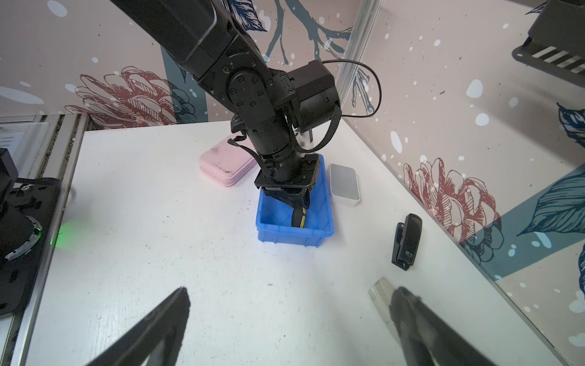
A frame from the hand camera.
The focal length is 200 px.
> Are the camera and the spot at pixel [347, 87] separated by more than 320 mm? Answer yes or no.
yes
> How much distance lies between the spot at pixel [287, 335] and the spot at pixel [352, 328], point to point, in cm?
around 10.2 cm
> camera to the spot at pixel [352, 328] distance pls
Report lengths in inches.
around 12.4 in
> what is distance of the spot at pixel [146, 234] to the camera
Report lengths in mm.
around 345 mm
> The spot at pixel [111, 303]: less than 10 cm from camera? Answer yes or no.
no
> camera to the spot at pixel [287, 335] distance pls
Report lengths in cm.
around 29.4 cm
